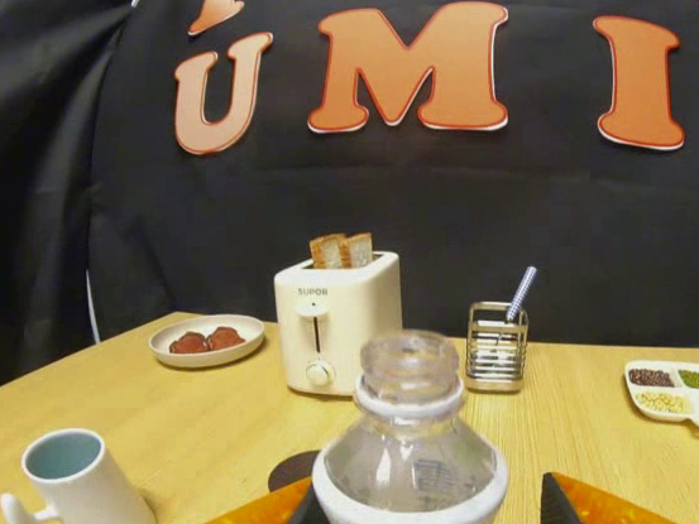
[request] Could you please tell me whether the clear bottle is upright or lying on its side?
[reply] It is upright.
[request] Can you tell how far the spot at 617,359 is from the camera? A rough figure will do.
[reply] 451 mm.
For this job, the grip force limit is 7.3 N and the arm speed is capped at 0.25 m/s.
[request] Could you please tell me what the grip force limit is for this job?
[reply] 7.3 N
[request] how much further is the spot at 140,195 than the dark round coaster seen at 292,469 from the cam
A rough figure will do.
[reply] 610 mm.
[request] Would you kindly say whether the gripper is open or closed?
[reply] It is open.
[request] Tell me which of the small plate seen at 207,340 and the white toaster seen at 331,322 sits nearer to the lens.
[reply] The white toaster.
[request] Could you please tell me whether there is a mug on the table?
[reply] Yes, there is.
